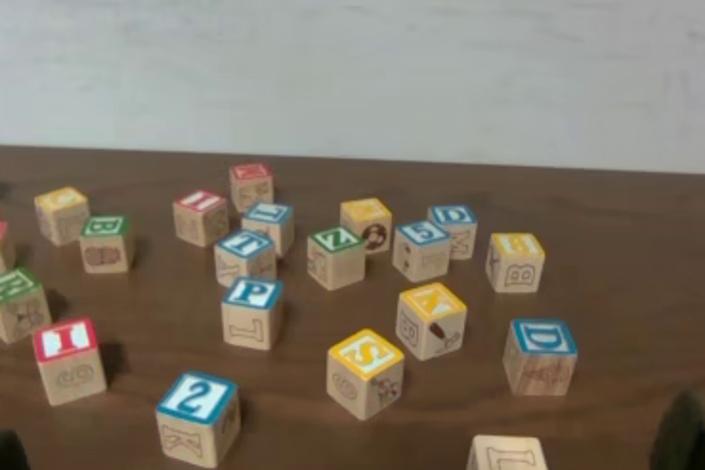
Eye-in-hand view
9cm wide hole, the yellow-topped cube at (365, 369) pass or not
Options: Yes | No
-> Yes
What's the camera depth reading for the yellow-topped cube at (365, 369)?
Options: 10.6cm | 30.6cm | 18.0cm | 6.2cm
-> 30.6cm
